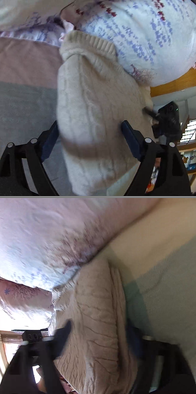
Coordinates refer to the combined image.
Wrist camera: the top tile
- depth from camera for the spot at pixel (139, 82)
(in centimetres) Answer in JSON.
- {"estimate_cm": 29.3}
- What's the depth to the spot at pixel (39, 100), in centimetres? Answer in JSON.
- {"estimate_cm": 9.4}
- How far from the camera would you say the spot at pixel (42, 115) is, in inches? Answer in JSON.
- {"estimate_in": 3.7}
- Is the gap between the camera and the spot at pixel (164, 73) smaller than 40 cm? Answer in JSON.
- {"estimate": true}
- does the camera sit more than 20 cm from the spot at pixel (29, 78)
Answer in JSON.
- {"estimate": false}
